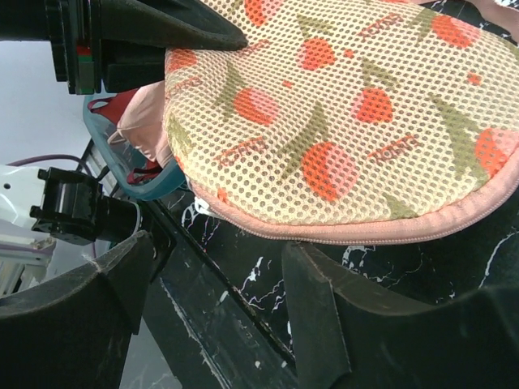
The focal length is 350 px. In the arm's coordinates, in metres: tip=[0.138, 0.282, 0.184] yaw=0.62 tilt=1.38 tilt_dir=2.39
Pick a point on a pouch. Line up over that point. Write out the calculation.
Pouch: at (358, 130)
Spot straight below the gripper: (383, 286)
Error right in the picture ≈ 0.057 m, ignoring height (the point only appears left of the landing spot because of the viewpoint)
Error up in the picture ≈ 0.043 m
Picture right, in the arm's axes = (cos(yaw), sin(yaw)) = (cos(0.62), sin(0.62)) = (0.814, 0.581)
Picture up, in the arm's axes = (-sin(yaw), cos(yaw)) = (-0.581, 0.814)
Move = error right * picture right + error up * picture up = 0.057 * (0.814, 0.581) + 0.043 * (-0.581, 0.814) = (0.021, 0.068) m
Goal = tip + move = (0.138, 0.282) + (0.021, 0.068) = (0.159, 0.350) m
Length of the move = sqrt(0.021^2 + 0.068^2) = 0.071 m
Lined up before moving (within 0.02 m)? 0.071 >= 0.02, so no
